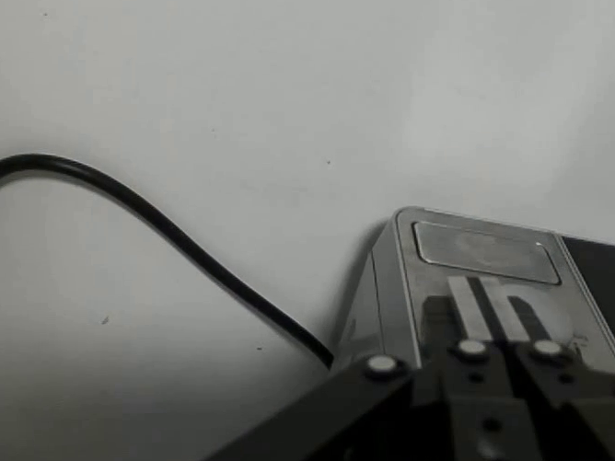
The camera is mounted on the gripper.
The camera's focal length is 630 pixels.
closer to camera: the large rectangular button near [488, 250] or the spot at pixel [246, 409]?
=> large rectangular button near [488, 250]
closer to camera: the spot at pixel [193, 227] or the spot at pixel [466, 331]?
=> spot at pixel [466, 331]
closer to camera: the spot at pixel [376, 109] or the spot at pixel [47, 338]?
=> spot at pixel [376, 109]
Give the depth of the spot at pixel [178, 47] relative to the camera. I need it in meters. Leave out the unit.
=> 0.245
